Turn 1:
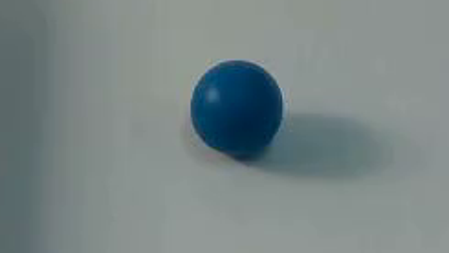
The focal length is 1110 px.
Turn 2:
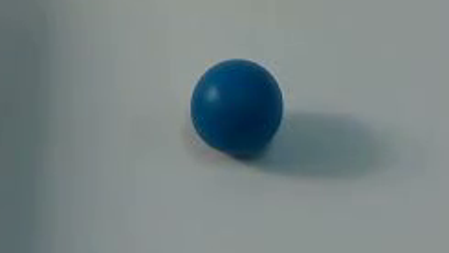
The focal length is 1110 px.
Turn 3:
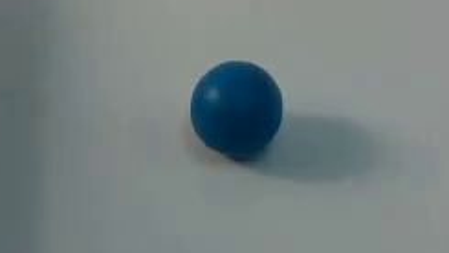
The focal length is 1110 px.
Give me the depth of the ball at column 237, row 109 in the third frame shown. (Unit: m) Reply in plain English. About 0.493 m from the camera.
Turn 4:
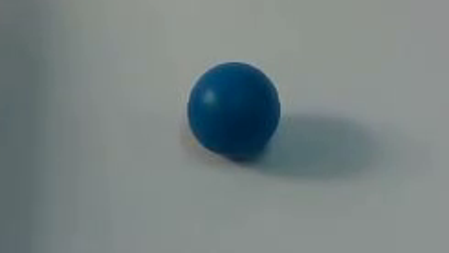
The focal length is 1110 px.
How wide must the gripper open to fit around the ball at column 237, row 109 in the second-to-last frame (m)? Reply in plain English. Something like 0.042 m.
